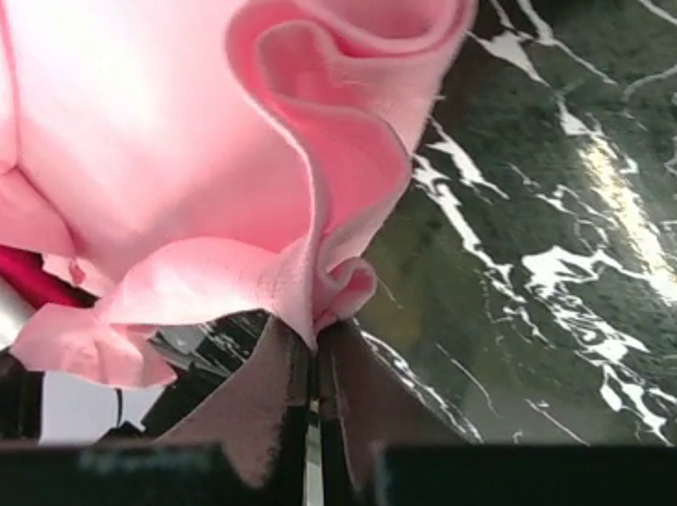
How far away does point (627, 253) sit from the point where this was shot, in centimetres? Roughly is fine. Write numbers in words.

seventeen centimetres

Estimate the real-world distance between point (124, 23) and point (195, 224). Give it in centimetres. Roughly is fine. Write numbers in words.

thirteen centimetres

Could you work out the distance between point (324, 240) and point (100, 420), in centimetres? Roughly is fine. Write numbers in words.

one hundred one centimetres

how far point (161, 168) from point (8, 194)
Give it in centimetres. Roughly is fine. Write numbers in words.

twenty-two centimetres

If I'm looking through this camera, how far away is point (100, 420), in centimetres? Roughly is fine. Write numbers in words.

one hundred five centimetres

I want the one farther from the camera, point (8, 194) or point (161, 168).

point (8, 194)

farther from camera: point (324, 240) than point (195, 224)? Answer yes or no.

no

